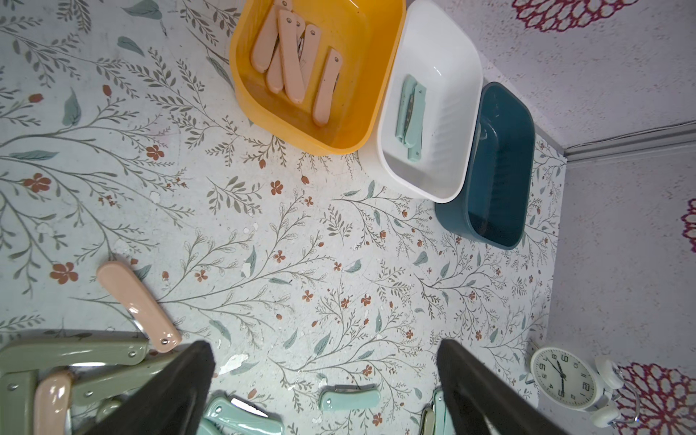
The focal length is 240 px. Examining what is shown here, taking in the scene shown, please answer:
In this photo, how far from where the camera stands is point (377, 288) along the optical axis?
1.178 feet

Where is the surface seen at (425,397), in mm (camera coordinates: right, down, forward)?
(152, 273, 393)

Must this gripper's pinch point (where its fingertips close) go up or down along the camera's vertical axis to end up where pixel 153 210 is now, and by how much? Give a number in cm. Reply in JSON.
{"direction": "up", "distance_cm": 5.6}

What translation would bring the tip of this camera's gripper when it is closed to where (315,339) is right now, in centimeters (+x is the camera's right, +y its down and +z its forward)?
(-2.0, 10.0, 22.3)

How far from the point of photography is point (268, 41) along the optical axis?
28.3cm

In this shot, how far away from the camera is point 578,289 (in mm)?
618

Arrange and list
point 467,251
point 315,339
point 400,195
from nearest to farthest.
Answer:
point 315,339
point 400,195
point 467,251

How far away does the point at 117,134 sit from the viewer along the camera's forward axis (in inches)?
9.29

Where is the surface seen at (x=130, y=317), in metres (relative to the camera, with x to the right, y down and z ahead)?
(-0.194, 0.092, 0.237)

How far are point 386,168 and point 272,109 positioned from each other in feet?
0.500

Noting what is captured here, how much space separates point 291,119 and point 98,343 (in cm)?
28.5

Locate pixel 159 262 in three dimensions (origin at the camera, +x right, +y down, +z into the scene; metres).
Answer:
(-0.174, 0.044, 0.248)

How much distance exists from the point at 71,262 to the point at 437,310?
0.466m

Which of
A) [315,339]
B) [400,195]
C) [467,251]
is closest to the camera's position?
[315,339]

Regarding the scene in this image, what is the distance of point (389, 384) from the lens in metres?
0.365

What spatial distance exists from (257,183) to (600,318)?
2.696ft

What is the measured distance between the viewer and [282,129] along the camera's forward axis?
0.827 feet

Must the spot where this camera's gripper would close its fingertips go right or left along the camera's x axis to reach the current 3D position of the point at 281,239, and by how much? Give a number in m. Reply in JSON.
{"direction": "left", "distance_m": 0.061}

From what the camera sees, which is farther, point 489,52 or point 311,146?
point 489,52

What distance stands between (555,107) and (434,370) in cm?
58.8

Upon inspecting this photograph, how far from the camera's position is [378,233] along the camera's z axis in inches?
14.25

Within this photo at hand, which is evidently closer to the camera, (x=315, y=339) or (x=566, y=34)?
(x=315, y=339)

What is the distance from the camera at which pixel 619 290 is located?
56.3 centimetres

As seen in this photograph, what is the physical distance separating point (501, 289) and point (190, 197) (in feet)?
1.840

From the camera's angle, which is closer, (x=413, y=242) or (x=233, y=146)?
(x=233, y=146)

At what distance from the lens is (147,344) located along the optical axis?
236 mm

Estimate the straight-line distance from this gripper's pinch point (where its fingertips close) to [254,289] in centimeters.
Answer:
21.5
